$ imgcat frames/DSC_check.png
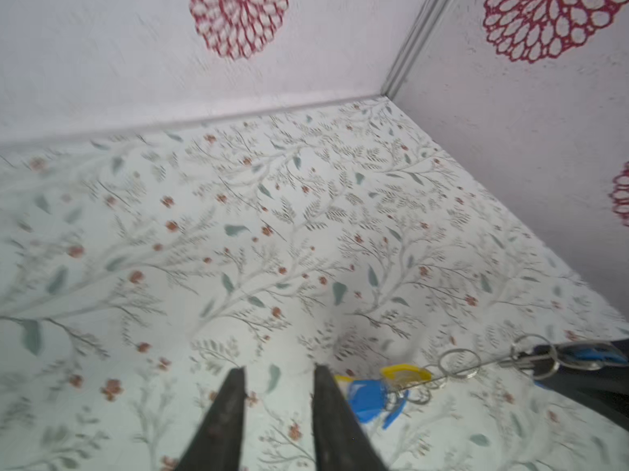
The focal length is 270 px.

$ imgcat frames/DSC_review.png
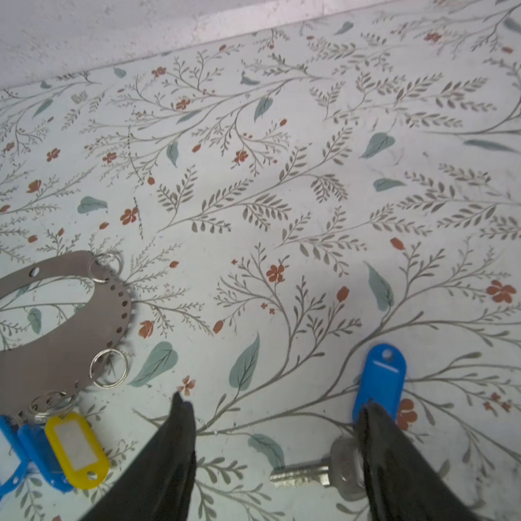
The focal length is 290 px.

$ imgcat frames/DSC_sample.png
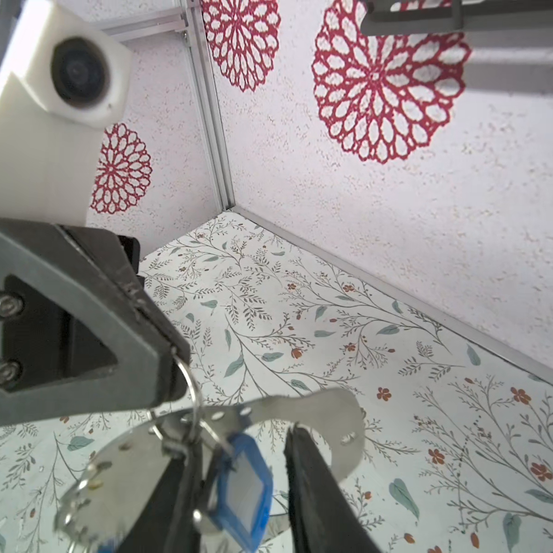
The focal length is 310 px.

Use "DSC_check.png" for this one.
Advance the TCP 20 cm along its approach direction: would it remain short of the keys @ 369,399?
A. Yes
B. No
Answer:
B
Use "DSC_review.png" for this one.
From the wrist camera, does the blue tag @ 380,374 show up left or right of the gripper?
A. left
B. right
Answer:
B
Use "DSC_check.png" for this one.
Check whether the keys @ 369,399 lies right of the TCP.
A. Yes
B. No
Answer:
A
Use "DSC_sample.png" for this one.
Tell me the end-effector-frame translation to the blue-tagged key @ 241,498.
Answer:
left by 0.1 cm, down by 0.7 cm, back by 1.1 cm
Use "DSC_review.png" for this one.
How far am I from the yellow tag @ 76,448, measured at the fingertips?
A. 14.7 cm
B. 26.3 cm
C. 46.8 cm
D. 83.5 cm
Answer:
A
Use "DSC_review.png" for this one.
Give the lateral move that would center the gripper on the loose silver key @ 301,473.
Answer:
right by 1.2 cm
